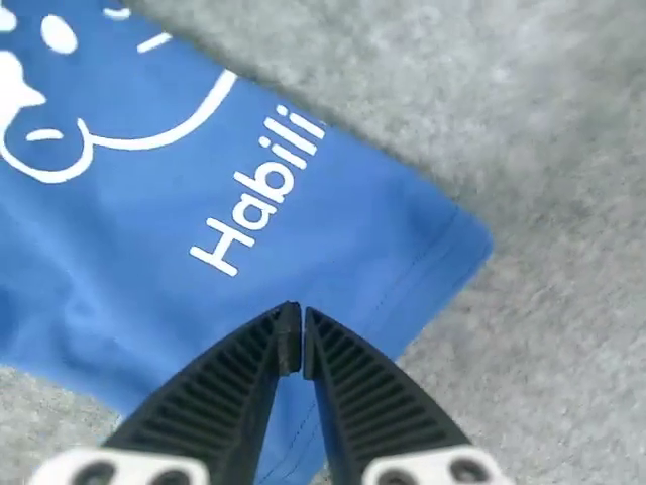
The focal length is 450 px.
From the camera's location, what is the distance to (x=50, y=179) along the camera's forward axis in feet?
0.53

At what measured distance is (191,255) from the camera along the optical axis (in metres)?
0.17

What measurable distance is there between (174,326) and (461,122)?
13.5 cm

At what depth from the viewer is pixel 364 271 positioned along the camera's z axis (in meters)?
0.18

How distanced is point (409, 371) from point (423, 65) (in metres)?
0.13

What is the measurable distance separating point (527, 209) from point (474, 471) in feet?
0.43

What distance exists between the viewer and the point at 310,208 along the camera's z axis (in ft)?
0.56

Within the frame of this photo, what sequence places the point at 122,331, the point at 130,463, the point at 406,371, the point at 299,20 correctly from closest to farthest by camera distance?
the point at 130,463, the point at 299,20, the point at 122,331, the point at 406,371

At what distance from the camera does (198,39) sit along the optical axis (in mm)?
155

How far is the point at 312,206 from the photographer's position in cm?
17.2

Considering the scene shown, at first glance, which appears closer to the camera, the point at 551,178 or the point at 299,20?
the point at 299,20

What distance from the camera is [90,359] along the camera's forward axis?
0.18 m

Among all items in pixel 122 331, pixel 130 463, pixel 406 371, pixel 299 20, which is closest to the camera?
pixel 130 463

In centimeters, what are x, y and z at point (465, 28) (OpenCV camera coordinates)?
(4.6, -7.5, 16.0)

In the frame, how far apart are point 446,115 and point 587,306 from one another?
0.11m

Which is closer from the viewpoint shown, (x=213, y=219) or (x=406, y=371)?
(x=213, y=219)

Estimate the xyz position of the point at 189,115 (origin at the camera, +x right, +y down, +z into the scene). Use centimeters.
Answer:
(-5.0, -4.4, 15.8)

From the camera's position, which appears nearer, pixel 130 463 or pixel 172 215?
pixel 130 463

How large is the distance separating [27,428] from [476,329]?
8.21 inches

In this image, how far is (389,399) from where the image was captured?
9.3 cm

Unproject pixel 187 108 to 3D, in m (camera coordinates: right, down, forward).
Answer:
(-0.051, -0.047, 0.158)

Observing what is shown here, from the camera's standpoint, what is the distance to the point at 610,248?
0.19 m

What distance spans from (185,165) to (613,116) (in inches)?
6.31
